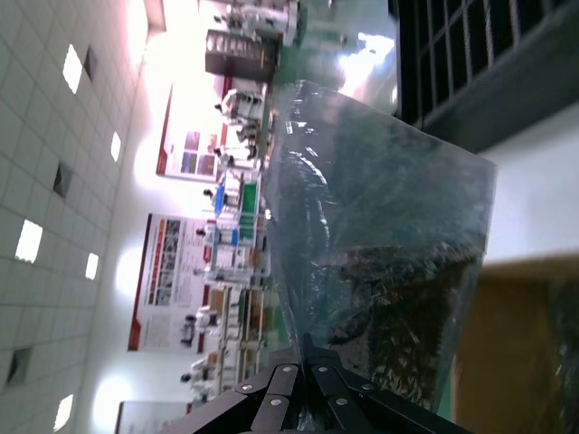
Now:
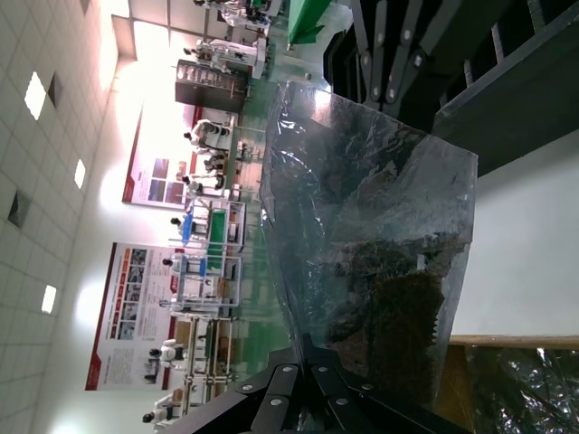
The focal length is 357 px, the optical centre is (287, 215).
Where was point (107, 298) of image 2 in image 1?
[144, 267]
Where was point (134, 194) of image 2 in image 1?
[167, 167]
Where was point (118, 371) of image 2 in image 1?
[157, 334]
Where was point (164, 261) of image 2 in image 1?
[197, 232]
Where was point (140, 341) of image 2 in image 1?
[176, 307]
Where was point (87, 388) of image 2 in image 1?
[129, 349]
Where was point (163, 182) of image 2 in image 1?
[194, 154]
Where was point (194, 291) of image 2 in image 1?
[226, 261]
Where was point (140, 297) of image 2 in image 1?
[175, 266]
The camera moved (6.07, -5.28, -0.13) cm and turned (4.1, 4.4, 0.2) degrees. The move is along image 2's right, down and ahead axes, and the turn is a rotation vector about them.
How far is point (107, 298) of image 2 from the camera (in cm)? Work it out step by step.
Match in image 1: (144, 267)
Lens distortion: small
With the camera's turn undone = (144, 267) rotated by (-4.1, -4.4, -0.2) degrees = (109, 296)
Parallax in x = 109 - 107 = 2 px, too small to triangulate
Estimated depth ≈ 604.1 cm
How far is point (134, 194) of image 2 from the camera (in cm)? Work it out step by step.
Match in image 1: (167, 167)
Lens distortion: small
With the camera's turn undone = (167, 167) rotated by (-4.1, -4.4, -0.2) degrees = (136, 192)
Parallax in x = 136 - 134 = 2 px, too small to triangulate
Estimated depth ≈ 656.6 cm
